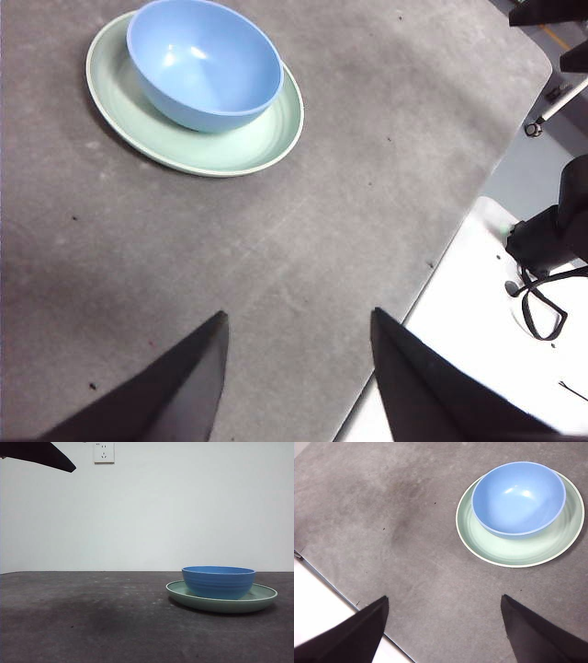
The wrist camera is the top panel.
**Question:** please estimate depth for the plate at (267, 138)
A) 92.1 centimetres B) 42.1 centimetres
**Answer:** B

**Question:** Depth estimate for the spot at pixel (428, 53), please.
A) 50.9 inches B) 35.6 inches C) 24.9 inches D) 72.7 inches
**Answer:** C

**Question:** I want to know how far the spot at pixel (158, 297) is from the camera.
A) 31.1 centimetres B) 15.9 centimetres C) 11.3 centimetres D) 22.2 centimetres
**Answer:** A

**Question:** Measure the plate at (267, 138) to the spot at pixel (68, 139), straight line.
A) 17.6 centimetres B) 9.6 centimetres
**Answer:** A

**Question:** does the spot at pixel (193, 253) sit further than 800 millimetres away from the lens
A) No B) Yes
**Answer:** A

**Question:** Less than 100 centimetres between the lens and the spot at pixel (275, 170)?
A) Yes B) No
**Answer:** A

